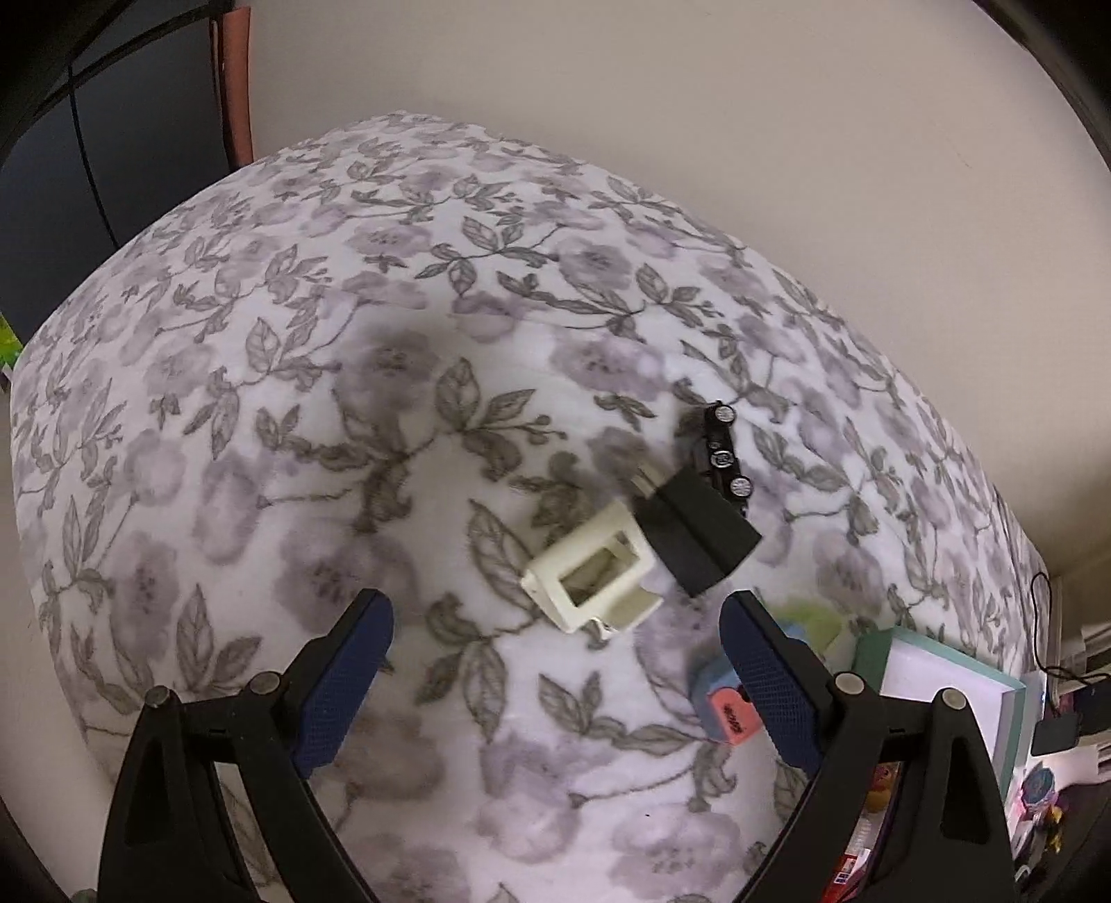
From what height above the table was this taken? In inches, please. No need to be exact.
7
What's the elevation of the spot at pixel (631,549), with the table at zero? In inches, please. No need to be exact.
1
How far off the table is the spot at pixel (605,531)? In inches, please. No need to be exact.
1
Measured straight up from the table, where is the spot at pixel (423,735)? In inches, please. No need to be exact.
0
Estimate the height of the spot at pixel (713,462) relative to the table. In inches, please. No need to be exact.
1
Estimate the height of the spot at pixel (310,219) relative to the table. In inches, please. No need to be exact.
0
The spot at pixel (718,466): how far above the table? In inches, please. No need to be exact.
1
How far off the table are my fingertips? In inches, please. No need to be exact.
2
